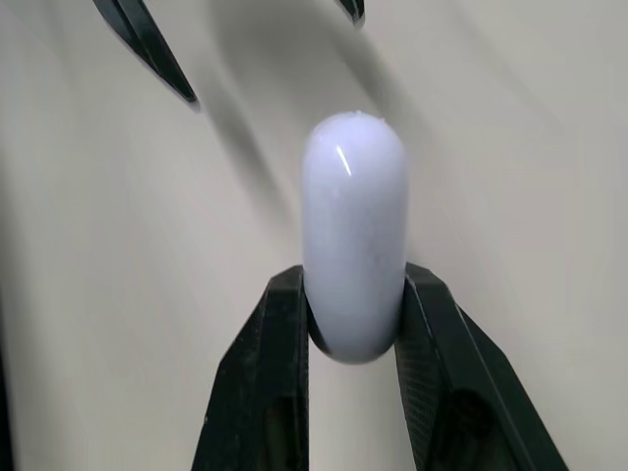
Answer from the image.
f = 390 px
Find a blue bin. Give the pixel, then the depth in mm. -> I can't answer that: there isn't a blue bin in the photo.
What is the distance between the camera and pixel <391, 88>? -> about 225mm
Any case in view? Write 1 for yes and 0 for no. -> 1
